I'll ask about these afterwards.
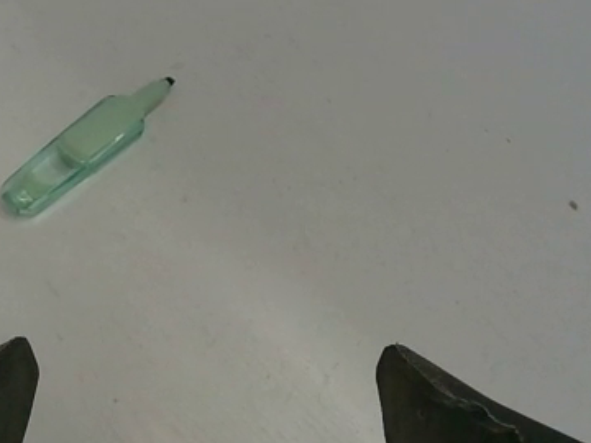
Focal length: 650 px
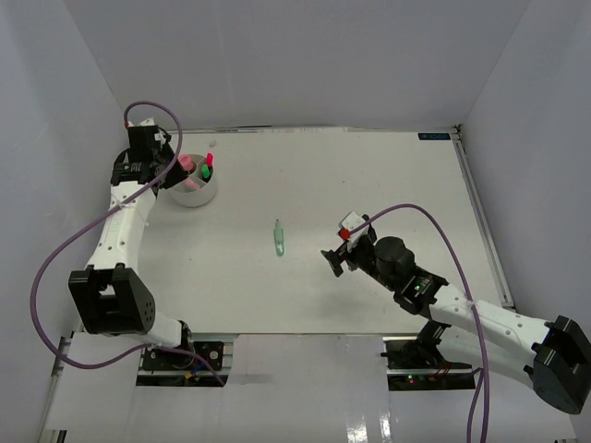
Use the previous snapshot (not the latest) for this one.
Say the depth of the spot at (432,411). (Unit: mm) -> roughly 113 mm
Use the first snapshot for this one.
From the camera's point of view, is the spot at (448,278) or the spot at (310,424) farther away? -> the spot at (448,278)
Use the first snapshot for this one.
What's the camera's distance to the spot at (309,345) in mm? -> roughly 315 mm
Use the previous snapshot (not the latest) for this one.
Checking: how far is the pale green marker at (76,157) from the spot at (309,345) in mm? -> roughly 149 mm
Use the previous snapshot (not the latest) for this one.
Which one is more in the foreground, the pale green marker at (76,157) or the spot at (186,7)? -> the pale green marker at (76,157)
